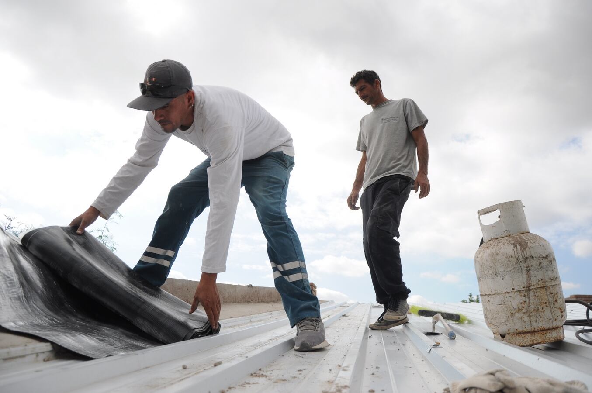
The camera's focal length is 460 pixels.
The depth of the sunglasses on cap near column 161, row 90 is 6 ft.
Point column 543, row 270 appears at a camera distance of 6 ft.
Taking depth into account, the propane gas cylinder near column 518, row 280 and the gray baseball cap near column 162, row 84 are 5 ft apart.
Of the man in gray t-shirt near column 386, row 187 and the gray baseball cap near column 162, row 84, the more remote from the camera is the man in gray t-shirt.
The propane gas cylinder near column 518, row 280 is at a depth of 6 ft.
